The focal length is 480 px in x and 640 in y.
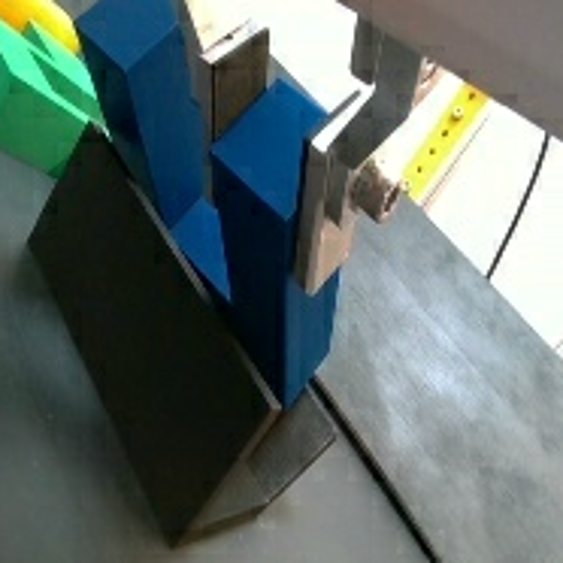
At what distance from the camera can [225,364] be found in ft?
0.471

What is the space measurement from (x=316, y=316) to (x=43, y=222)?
116 mm

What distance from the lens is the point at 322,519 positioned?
0.240 m

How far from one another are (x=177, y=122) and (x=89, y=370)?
7.8 centimetres

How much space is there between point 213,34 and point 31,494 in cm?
10.2

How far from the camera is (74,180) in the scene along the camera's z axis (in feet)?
0.605

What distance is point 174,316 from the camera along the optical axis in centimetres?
15.4

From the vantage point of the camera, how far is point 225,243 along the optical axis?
0.152 meters

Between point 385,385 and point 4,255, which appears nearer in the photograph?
point 4,255

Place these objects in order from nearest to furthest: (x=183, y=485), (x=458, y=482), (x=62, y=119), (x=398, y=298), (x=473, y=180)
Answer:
(x=183, y=485), (x=62, y=119), (x=458, y=482), (x=398, y=298), (x=473, y=180)

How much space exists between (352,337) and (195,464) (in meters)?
0.272

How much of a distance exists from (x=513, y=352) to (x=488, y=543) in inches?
5.43

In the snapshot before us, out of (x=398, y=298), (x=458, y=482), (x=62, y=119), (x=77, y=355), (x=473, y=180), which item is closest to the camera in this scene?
(x=77, y=355)

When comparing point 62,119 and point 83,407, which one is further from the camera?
point 62,119

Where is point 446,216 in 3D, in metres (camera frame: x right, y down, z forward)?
(0.189, -0.056, 0.565)

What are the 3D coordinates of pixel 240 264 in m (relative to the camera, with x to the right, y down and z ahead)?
(-0.013, -0.004, 0.152)

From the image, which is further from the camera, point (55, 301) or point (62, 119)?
point (62, 119)

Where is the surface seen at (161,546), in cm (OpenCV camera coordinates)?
(-3.7, 6.1, 14.1)

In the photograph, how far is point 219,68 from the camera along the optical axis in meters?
0.127

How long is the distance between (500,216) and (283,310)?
478 millimetres

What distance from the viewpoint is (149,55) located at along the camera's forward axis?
15.8 cm

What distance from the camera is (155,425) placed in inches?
5.99

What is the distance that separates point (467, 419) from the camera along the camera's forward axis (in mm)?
379
